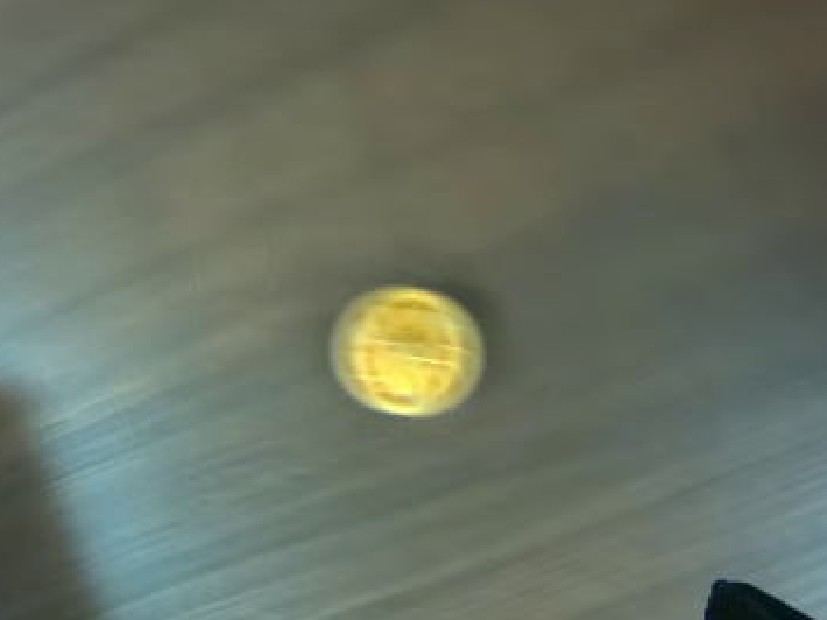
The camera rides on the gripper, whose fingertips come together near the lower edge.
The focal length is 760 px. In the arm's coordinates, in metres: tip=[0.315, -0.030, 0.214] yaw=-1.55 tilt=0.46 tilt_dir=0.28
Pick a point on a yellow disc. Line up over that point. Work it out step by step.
Yellow disc: pixel (408, 341)
Going straight down, the gripper lands at: (403, 426)
Gap right in the picture ~ 0.004 m
Gap up in the picture ~ 0.037 m
Picture right, in the arm's axes = (cos(yaw), sin(yaw)) = (cos(-1.55), sin(-1.55)) = (0.021, -1.000)
Picture up, in the arm's axes = (-sin(yaw), cos(yaw)) = (1.000, 0.021)
Move = gap right * picture right + gap up * picture up = 0.004 * (0.021, -1.000) + 0.037 * (1.000, 0.021) = (0.037, -0.003) m
New position = tip + move = (0.315, -0.030) + (0.037, -0.003) = (0.352, -0.033) m
Distance to move = sqrt(0.037**2 + (-0.003)**2) = 0.037 m
Lined up before the move (within 0.02 m)? 0.037 >= 0.02, so no
